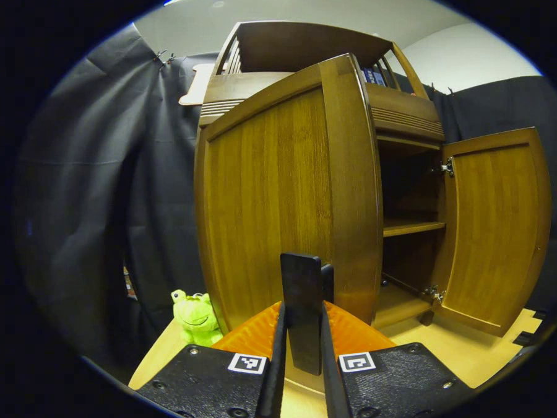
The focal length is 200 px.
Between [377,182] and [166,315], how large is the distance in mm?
836

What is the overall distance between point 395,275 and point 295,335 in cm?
64.2

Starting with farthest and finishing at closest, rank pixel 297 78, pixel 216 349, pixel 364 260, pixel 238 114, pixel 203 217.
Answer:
pixel 203 217 > pixel 238 114 > pixel 297 78 > pixel 364 260 > pixel 216 349

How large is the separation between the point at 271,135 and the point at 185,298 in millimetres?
463

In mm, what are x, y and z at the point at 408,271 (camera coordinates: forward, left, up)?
(504, -409, -228)

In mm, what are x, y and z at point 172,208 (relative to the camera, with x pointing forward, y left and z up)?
(639, 382, 5)

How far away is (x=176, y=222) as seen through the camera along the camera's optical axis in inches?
25.38

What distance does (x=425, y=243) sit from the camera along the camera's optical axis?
1.400ft

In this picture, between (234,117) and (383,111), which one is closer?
(234,117)

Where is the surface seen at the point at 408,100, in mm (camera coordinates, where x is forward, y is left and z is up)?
(312, -284, 286)

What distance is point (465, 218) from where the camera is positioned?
0.919 ft

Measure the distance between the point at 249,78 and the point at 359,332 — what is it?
16.81 inches

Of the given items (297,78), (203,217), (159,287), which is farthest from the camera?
(159,287)

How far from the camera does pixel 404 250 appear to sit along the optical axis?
21.02 inches

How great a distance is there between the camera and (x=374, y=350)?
0.179ft

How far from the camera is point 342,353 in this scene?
6.2 cm

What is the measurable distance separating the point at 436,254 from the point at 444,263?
39 mm

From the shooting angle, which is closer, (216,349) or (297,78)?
(216,349)

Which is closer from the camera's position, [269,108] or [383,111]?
[269,108]

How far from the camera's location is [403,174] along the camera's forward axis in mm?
512

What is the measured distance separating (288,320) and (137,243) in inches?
25.78

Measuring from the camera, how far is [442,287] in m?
0.330

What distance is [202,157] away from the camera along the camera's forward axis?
0.917ft
